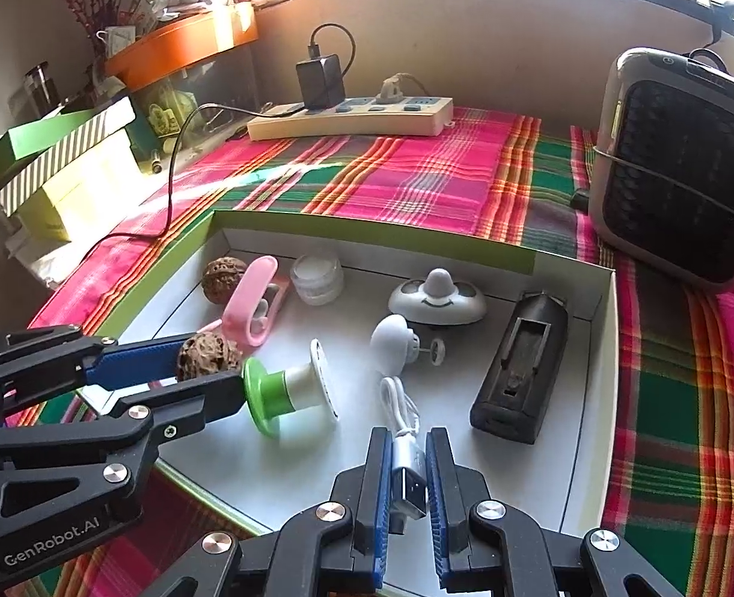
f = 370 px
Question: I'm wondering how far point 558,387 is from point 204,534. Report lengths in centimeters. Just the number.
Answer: 16.3

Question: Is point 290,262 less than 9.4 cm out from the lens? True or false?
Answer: false

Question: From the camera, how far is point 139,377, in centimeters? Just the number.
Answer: 13.6

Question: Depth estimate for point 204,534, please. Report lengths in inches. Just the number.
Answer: 4.7

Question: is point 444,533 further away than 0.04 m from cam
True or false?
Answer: true

